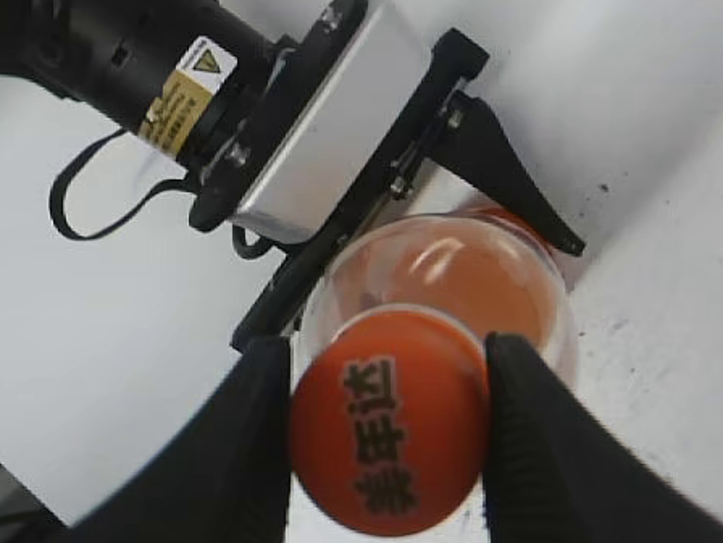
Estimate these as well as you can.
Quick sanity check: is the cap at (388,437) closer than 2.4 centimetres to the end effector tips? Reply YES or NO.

YES

